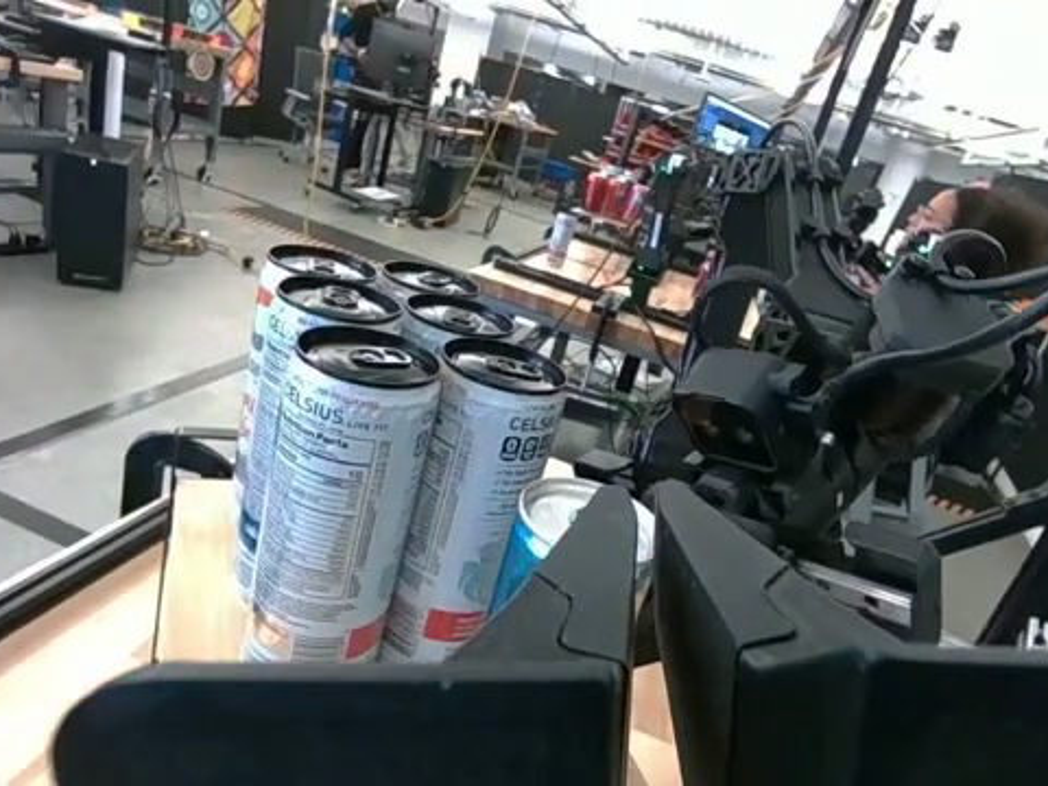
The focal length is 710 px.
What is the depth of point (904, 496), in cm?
216.1
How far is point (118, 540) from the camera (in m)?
0.551
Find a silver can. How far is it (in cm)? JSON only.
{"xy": [317, 302], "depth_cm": 31.0}
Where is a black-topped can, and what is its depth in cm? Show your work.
Location: (409, 280)
Edges: (378, 280), (472, 280)
Apparent size = 472 - 378 = 94 px
Physical size ~ 5.3 cm
Distance from the camera = focal length * physical size / apparent size = 710 * 5.3 / 94 = 40.0 cm
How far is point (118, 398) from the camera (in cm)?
246.8
